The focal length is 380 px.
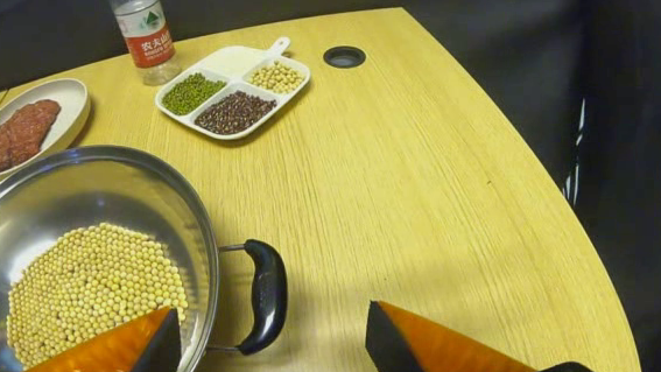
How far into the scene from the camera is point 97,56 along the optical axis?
52.7 centimetres

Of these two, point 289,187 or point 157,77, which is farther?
point 157,77

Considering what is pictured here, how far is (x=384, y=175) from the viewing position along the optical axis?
1.105 feet

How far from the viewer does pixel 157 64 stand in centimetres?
43.8

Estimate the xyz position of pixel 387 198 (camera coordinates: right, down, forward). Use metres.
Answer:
(0.049, 0.013, 0.319)

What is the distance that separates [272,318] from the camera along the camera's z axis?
7.40 inches

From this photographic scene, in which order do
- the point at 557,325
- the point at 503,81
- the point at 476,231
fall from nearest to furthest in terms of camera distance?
the point at 557,325 → the point at 476,231 → the point at 503,81

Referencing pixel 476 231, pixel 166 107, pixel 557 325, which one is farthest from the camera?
pixel 166 107

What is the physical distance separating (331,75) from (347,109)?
0.258 feet

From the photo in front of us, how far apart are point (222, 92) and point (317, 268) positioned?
263mm

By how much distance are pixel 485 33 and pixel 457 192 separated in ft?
1.419

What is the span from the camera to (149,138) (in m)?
0.393

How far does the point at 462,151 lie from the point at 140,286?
1.041 feet

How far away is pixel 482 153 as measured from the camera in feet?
1.137

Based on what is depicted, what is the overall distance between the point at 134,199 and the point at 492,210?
0.305 metres

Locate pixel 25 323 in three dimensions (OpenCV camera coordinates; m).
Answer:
(-0.252, 0.145, 0.221)

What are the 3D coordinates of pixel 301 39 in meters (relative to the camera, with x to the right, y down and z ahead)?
(-0.037, -0.247, 0.516)

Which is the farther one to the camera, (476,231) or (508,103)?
(508,103)

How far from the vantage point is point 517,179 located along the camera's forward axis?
32.4cm

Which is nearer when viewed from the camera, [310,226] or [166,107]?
[310,226]

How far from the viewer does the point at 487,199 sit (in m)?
0.311

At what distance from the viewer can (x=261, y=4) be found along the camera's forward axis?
1.723 feet

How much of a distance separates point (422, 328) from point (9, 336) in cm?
32.8
